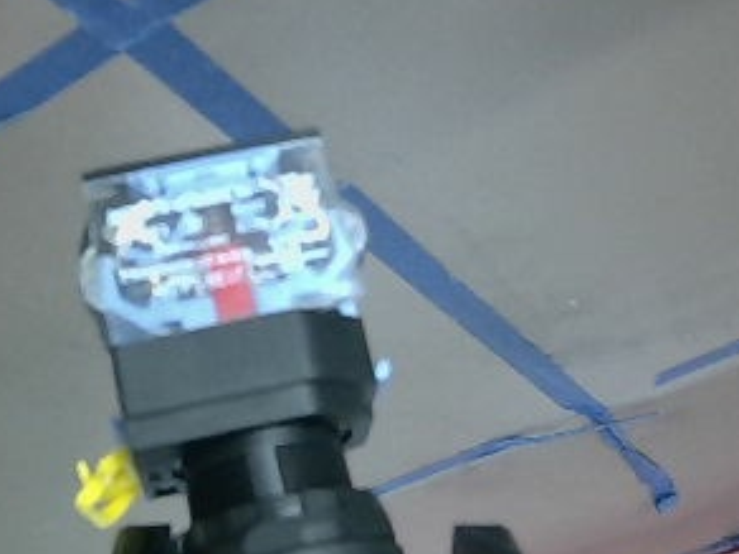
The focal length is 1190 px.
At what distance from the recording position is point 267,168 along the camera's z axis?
158 mm

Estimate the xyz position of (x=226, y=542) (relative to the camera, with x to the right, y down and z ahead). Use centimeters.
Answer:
(-1.7, 3.2, 13.9)

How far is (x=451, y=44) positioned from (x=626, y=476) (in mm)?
287

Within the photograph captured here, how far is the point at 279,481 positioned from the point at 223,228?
0.034 meters

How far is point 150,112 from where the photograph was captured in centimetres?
21.2

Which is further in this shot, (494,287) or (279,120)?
(494,287)

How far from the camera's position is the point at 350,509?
14.5 cm

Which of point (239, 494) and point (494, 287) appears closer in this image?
point (239, 494)

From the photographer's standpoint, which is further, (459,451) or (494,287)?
(459,451)

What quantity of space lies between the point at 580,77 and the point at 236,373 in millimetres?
118

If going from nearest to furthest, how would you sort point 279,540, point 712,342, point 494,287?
point 279,540, point 494,287, point 712,342

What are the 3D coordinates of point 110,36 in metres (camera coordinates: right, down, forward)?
(-0.043, -0.040, 0.194)

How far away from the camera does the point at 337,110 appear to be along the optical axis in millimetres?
226

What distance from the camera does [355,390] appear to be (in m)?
0.153

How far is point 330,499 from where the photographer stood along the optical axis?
0.144 m

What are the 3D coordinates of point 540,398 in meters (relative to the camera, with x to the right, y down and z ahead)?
(0.052, 0.038, 0.375)

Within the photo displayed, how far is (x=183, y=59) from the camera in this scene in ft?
0.665

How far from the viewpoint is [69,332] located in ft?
0.891

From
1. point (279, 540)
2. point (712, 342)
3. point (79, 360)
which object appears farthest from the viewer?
point (712, 342)

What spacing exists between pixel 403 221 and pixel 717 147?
2.79 inches

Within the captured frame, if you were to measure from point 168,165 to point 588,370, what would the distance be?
0.760 feet

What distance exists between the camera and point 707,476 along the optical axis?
1.606 feet

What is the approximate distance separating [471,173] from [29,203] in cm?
9.3
